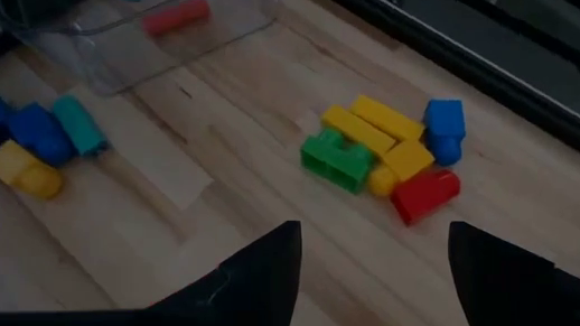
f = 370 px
In a vertically flipped version of this photo, is the yellow bar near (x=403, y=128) on the left or right? -> right
If the photo is trimmed a little at a time from the bottom, which of the yellow bar or the red block near (x=431, y=188) gets cut off first? -> the red block
With pixel rows counted downward from the top edge, which has the smaller row number, the red block near (x=431, y=188) or the yellow bar? -> the yellow bar
Which half of the frame is the worse place to drop a tool that must not touch the yellow bar, right or left? -> right
